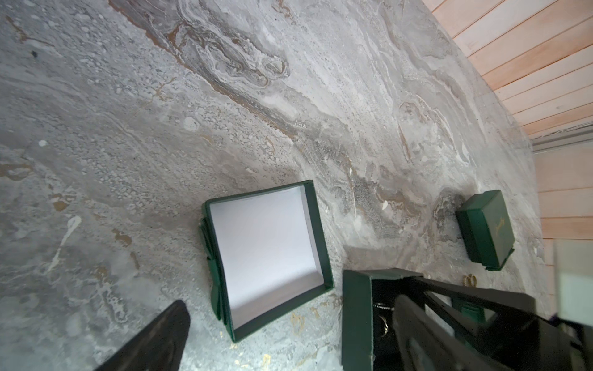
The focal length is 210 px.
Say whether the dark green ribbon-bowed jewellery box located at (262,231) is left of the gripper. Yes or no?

yes

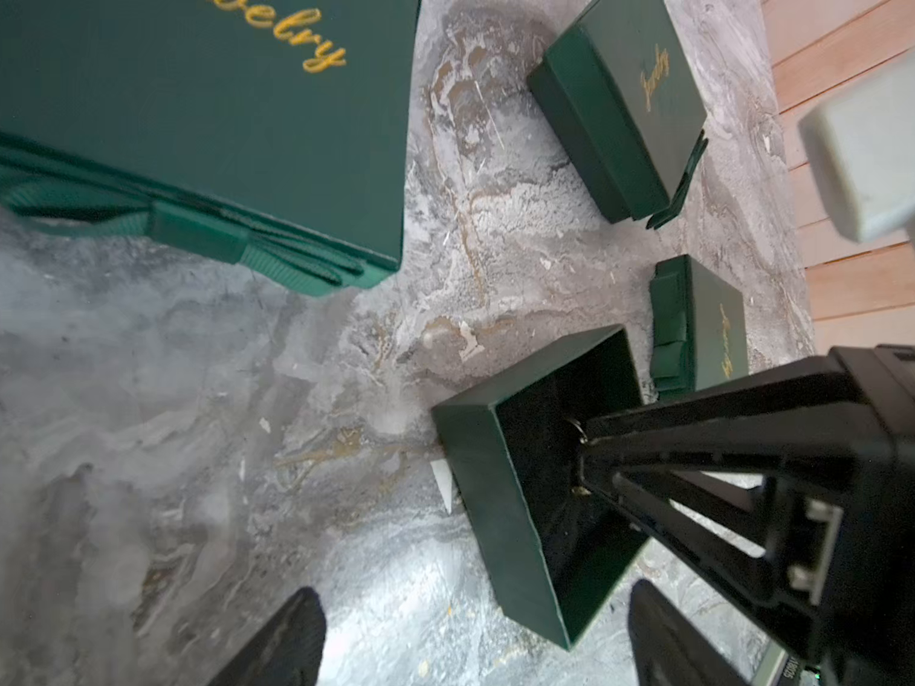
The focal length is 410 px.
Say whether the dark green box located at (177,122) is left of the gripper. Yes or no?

yes

